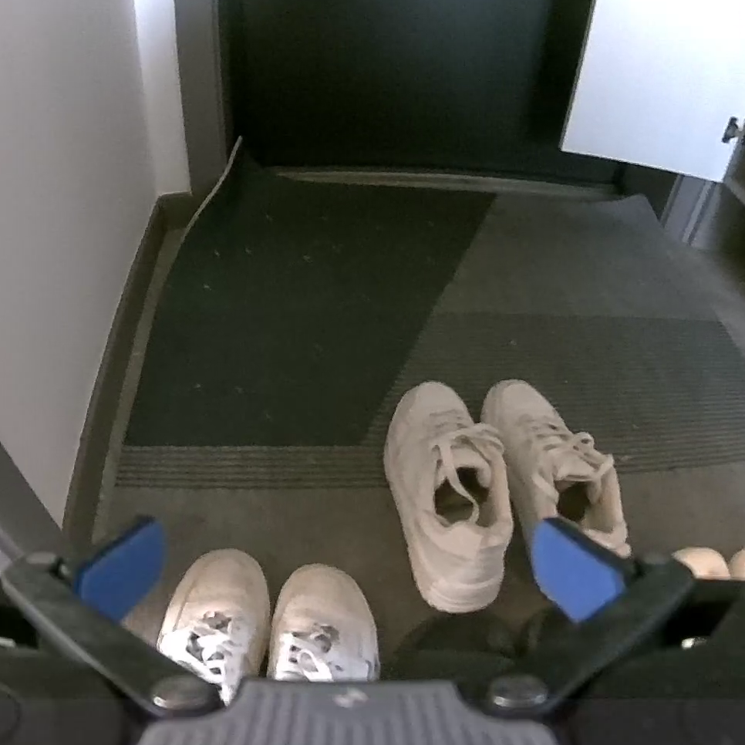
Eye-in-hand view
What gripper opening do I need for the white sneaker at pixel (445,471)? 12 cm
How far off is the white sneaker at pixel (445,471) from whoever took this picture? 57 cm
